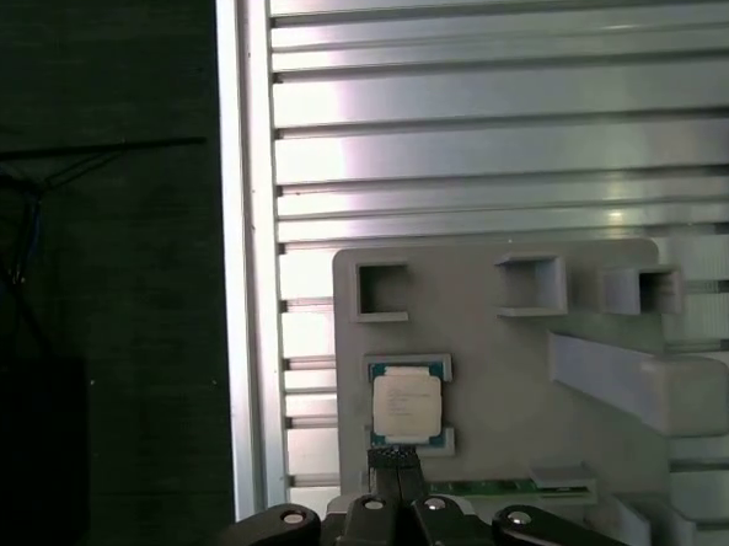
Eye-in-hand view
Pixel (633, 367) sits 20.5 cm from the camera.
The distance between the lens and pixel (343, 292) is 32.9 cm.
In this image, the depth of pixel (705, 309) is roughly 32.7 cm.
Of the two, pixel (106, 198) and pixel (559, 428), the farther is pixel (106, 198).
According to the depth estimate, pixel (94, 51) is 122.5 cm from the camera.
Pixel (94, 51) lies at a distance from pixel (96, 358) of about 77.1 cm.
